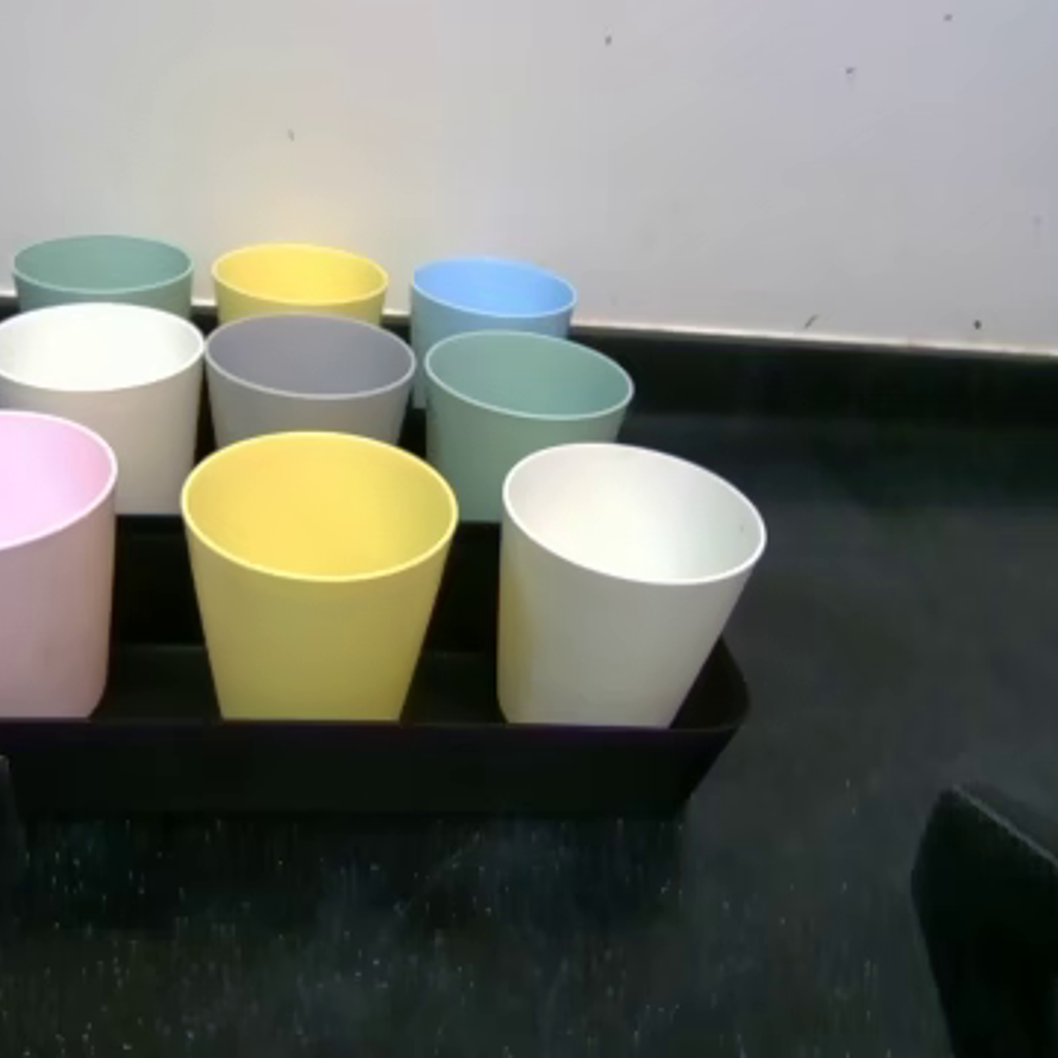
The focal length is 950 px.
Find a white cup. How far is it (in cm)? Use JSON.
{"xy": [630, 527], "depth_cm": 32.9}
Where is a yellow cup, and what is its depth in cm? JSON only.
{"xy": [315, 509], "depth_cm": 31.1}
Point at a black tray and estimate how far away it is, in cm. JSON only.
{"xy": [154, 759], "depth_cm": 26.6}
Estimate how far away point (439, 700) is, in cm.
33.7
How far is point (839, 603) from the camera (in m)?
0.417
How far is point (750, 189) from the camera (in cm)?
54.0
